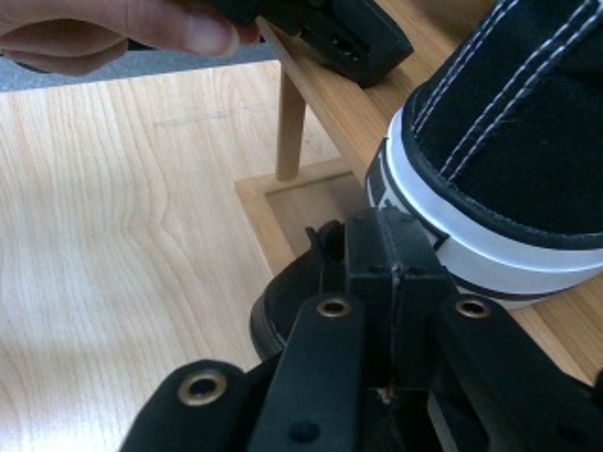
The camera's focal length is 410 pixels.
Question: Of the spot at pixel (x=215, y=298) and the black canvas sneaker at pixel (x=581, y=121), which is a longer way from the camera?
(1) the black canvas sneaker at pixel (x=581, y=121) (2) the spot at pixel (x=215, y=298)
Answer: (2) the spot at pixel (x=215, y=298)

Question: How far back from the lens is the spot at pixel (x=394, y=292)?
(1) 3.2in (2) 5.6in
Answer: (1) 3.2in

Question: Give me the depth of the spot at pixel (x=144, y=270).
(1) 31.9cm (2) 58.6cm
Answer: (1) 31.9cm

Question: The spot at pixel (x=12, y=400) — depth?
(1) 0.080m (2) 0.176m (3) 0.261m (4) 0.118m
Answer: (3) 0.261m

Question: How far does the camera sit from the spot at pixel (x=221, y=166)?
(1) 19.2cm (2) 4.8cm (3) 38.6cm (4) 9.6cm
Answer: (3) 38.6cm

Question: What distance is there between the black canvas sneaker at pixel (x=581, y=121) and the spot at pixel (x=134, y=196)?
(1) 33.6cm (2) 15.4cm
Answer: (1) 33.6cm

